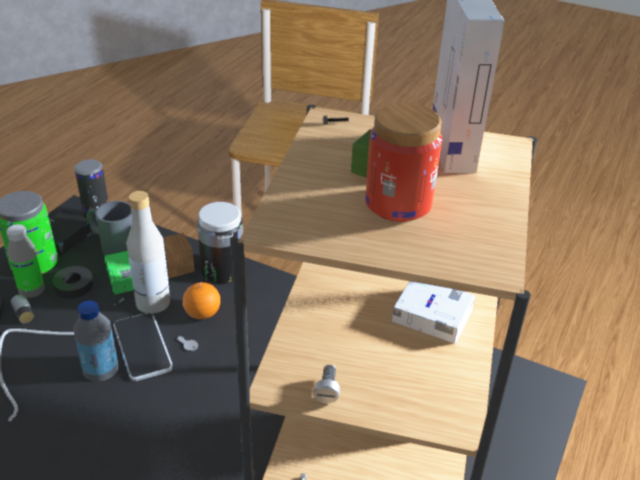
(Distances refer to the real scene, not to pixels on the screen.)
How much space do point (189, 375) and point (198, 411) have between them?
77 millimetres

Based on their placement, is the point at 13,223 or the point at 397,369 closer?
the point at 397,369

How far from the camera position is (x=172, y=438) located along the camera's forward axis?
1.152 metres

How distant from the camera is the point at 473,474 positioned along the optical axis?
86.9 cm

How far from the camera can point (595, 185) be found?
3.390 m

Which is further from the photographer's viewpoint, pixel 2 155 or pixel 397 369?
pixel 2 155

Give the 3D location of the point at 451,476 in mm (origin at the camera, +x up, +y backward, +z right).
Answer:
(-339, -1102, 188)

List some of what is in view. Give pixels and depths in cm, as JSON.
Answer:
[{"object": "phone", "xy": [142, 346], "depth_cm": 128.7}, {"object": "bottle", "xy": [95, 343], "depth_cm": 118.5}]

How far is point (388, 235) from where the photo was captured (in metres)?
0.770

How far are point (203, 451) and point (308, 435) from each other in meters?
0.157

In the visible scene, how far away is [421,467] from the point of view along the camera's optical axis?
1.113 m

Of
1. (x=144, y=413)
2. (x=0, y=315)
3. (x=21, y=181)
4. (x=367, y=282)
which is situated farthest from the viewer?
(x=21, y=181)

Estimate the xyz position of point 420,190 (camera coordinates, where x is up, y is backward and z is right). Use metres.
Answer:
(0.049, -0.762, 0.099)

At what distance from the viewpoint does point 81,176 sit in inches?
58.08

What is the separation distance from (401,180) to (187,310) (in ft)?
2.233

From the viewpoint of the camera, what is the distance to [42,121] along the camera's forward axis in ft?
12.087

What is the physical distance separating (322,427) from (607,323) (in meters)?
1.828

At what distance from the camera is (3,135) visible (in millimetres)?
3571
